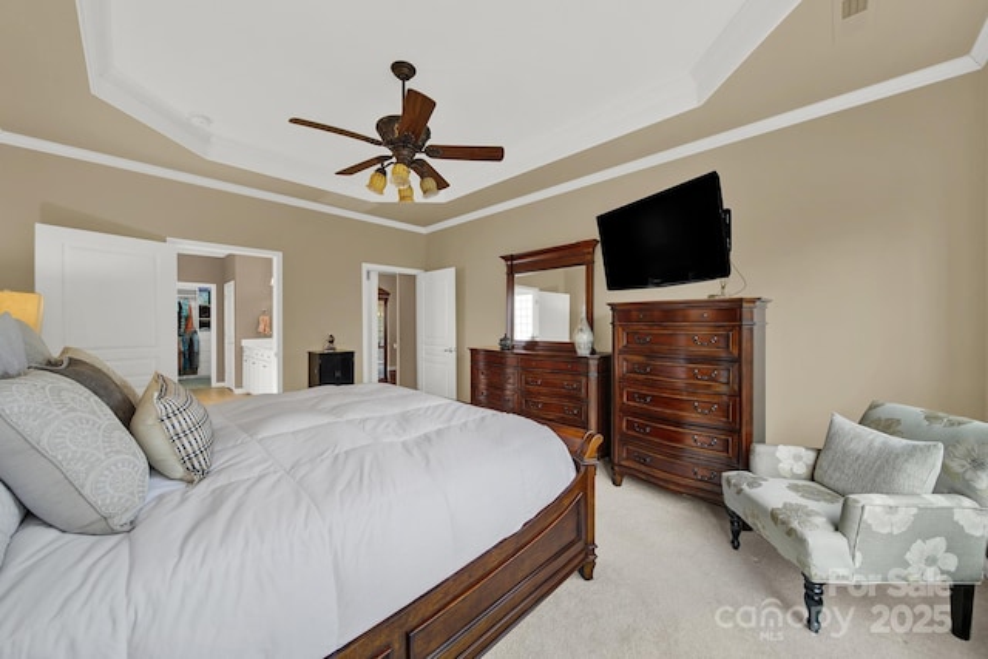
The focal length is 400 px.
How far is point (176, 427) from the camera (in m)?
1.206
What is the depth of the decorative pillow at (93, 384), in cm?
135.0
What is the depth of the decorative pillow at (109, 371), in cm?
158.9
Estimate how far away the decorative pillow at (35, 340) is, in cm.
143.5
